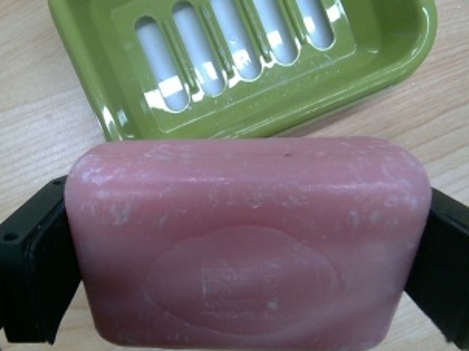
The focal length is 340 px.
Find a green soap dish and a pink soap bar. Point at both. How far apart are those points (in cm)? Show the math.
Green soap dish: at (198, 68), depth: about 14.8 cm
Pink soap bar: at (246, 235), depth: about 7.0 cm
Difference in the image plane: about 6.3 cm
Depth difference = 14.8 - 7.0 = 7.8 cm
Straight-line distance = sqrt(difference in the image plane^2 + depth difference^2) = sqrt(6.3^2 + 7.8^2) = 10.0 cm
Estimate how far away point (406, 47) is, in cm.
12.3
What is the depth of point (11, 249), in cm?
6.4
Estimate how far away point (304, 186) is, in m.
0.07
